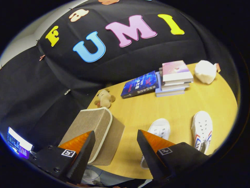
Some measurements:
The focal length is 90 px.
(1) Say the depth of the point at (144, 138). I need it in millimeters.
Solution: approximately 110 mm
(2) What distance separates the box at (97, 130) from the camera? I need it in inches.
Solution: approximately 10.1 in
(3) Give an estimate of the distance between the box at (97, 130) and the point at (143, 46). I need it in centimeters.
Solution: approximately 73.7 cm
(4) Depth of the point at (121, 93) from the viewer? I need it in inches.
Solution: approximately 27.6 in
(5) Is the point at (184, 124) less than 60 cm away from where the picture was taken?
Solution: yep
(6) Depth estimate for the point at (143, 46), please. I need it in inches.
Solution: approximately 23.6 in
